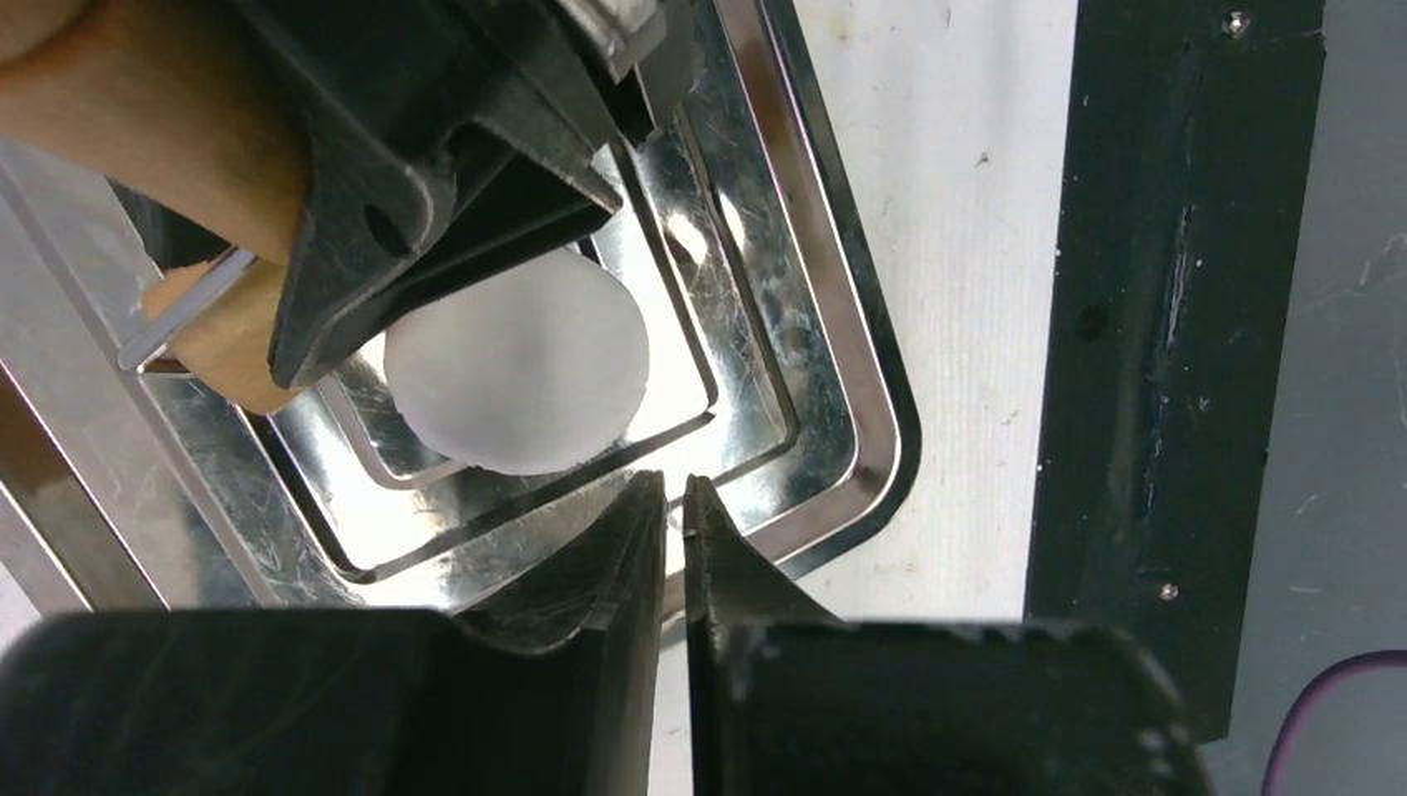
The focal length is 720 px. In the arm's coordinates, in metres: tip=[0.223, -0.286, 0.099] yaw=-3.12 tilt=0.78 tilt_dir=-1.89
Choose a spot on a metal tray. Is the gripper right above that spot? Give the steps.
Metal tray: at (309, 509)
Where the gripper would land: (614, 428)
Error right in the picture ≈ -0.089 m
Error up in the picture ≈ -0.025 m
Picture right, in the arm's axes = (cos(yaw), sin(yaw)) = (cos(-3.12), sin(-3.12)) = (-1.000, -0.022)
Picture up, in the arm's axes = (-sin(yaw), cos(yaw)) = (0.022, -1.000)
Move = error right × picture right + error up × picture up = -0.089 × (-1.000, -0.022) + (-0.025) × (0.022, -1.000) = (0.088, 0.027) m
New position = tip + move = (0.223, -0.286) + (0.088, 0.027) = (0.311, -0.259) m
Length of the move = √(0.088² + 0.027²) = 0.092 m
Lined up (within 0.02 m)? 0.092 ≥ 0.02, so no
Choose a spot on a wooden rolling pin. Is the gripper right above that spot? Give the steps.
Wooden rolling pin: at (138, 92)
Where the gripper would land: (614, 428)
Error right in the picture ≈ -0.071 m
Error up in the picture ≈ 0.061 m
Picture right, in the arm's axes = (cos(yaw), sin(yaw)) = (cos(-3.12), sin(-3.12)) = (-1.000, -0.022)
Picture up, in the arm's axes = (-sin(yaw), cos(yaw)) = (0.022, -1.000)
Move = error right × picture right + error up × picture up = -0.071 × (-1.000, -0.022) + 0.061 × (0.022, -1.000) = (0.072, -0.059) m
New position = tip + move = (0.223, -0.286) + (0.072, -0.059) = (0.295, -0.345) m
Length of the move = √(0.072² + (-0.059)²) = 0.093 m
Lined up (within 0.02 m)? 0.093 ≥ 0.02, so no
